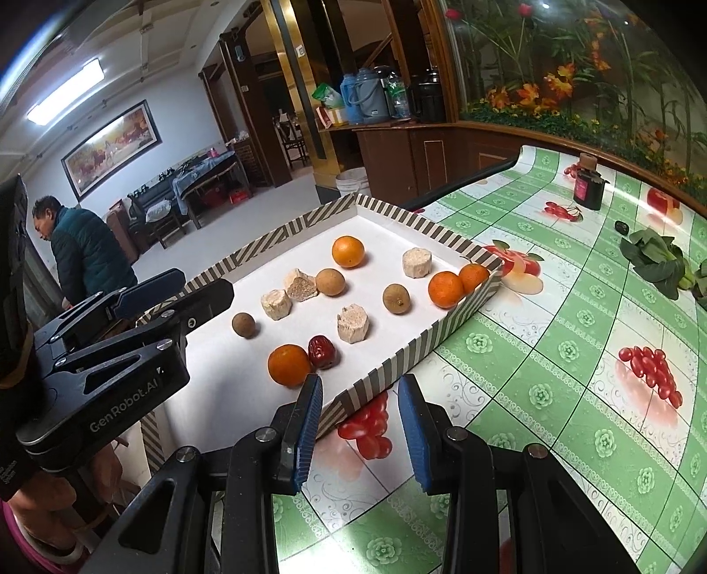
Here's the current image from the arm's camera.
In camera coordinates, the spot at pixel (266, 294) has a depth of 26.4 centimeters.
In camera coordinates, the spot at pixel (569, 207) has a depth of 32.2 centimeters.
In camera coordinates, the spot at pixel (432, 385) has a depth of 19.0 centimeters.
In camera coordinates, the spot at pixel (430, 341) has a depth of 19.2 centimeters.
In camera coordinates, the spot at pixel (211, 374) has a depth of 22.7 centimeters.
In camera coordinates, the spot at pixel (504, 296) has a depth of 23.3 centimeters.
